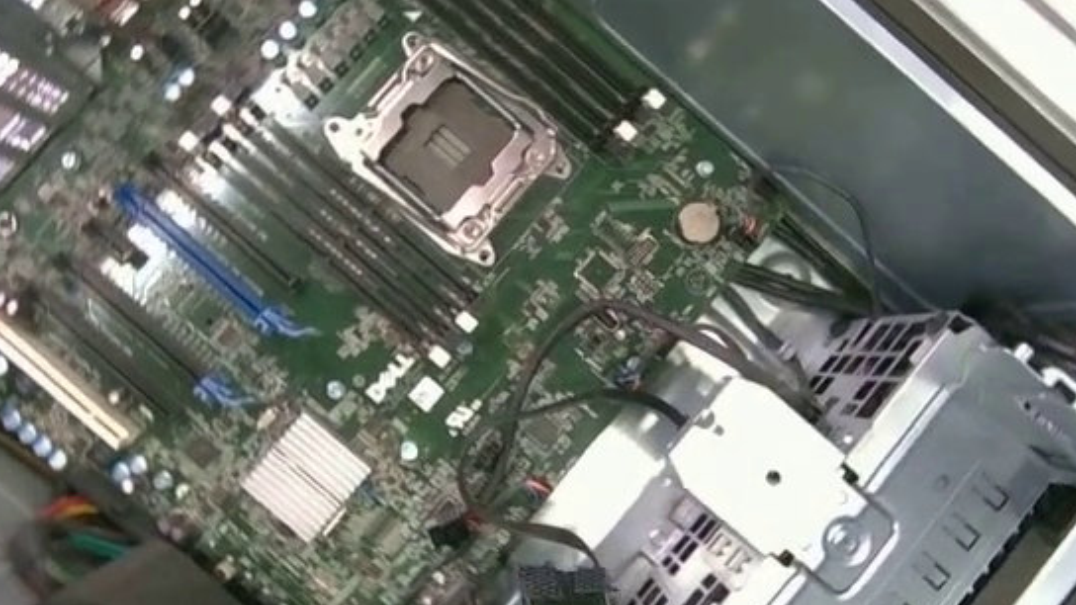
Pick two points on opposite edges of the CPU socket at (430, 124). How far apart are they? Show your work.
Actual size ~ 8.3 cm
Opposite edges: (384, 85), (516, 199)
Size in the image = sqrt((516 - 384)**2 + (199 - 85)**2) = 174 px
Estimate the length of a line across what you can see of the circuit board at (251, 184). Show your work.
Actual size ~ 24.6 cm
Opposite edges: (106, 66), (507, 393)
Size in the image = sqrt((507 - 106)**2 + (393 - 66)**2) = 517 px
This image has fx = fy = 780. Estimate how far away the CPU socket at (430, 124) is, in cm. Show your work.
Distance = focal length * actual size / size in the image = 780 * 8.3 / 174 = 37.2 cm
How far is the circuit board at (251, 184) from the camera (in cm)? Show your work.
Distance = focal length * actual size / size in the image = 780 * 24.6 / 517 = 37.1 cm
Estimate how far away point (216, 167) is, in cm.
36.4
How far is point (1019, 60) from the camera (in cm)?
41.0
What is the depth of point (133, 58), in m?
0.360
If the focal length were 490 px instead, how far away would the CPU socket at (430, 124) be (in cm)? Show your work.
Distance = focal length * actual size / size in the image = 490 * 8.3 / 174 = 23.4 cm
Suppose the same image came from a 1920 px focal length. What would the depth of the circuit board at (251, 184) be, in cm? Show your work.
Distance = focal length * actual size / size in the image = 1920 * 24.6 / 517 = 91.4 cm
